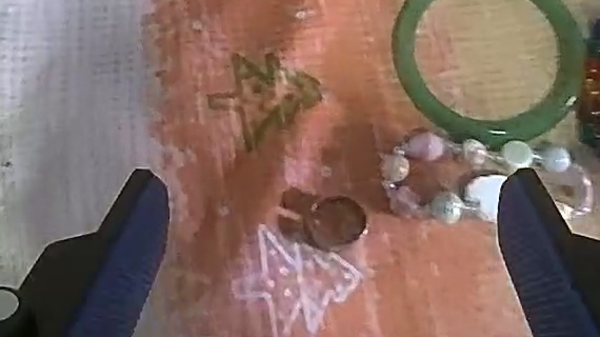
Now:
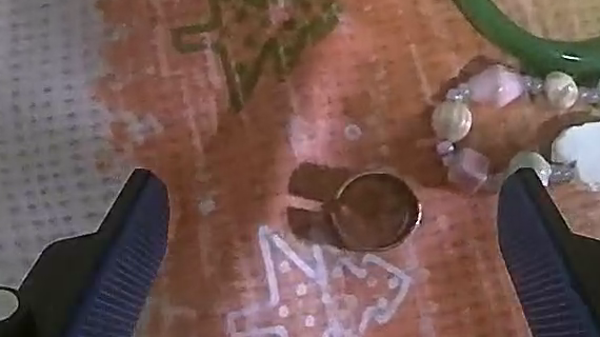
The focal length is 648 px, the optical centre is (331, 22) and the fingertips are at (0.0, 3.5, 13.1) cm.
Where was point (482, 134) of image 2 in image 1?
[417, 178]
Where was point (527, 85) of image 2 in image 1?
[449, 147]
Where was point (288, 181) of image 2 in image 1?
[280, 199]
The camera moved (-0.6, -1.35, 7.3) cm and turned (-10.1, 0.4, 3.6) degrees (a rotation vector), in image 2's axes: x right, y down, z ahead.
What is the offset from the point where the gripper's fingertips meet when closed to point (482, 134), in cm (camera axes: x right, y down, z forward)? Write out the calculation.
Same point in image 1: (417, 178)
Lens distortion: small
With the camera's turn undone = (417, 178) rotated by (10.1, -0.4, -3.6) degrees = (416, 56)
Shift in y = 56 - 134 = -78 px
Pixels from centre = 56 - 22 = 34 px
Depth = (focal length × move down - pixels from centre × move ahead) / shift = (648 × (-1.35) - 34 × 7.3) / (-78) = (-874.8 - 248.2) / (-78) = -1123 / (-78) = 14.4 cm
Right of the camera = (x - centre x) × depth / focal length = (482 - 331) × 14.4 / 648 = 3.4 cm
Down from the camera = (y - centre y) × depth / focal length = (134 - 22) × 14.4 / 648 = 2.5 cm
From the fingertips = (right, down, depth) - fingertips = (3.4, 2.5, 14.4) - (0.0, 3.5, 13.1) = (3.4, -1.0, 1.3) cm
Would closing now pinch that exact spot? no
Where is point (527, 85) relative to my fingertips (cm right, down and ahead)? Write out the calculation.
Same point in image 1: (449, 147)
Lens distortion: small
With the camera's turn undone = (449, 147) rotated by (10.1, -0.4, -3.6) degrees = (446, 24)
Shift in x = 446 - 527 = -81 px
Pixels from centre = 446 - 331 = 115 px
Depth = (focal length × move right - pixels from centre × move ahead) / shift = (648 × (-0.6) - 115 × 7.3) / (-81) = (-388.8 - 839.5) / (-81) = -1228.3 / (-81) = 15.2 cm
Right of the camera ≈ 4.8 cm
Down from the camera ≈ 1.5 cm
From the fingertips = (right, down, depth) - fingertips = (4.8, 1.5, 15.2) - (0.0, 3.5, 13.1) = (4.8, -2.0, 2.1) cm
Would closing now pinch that exact spot? no
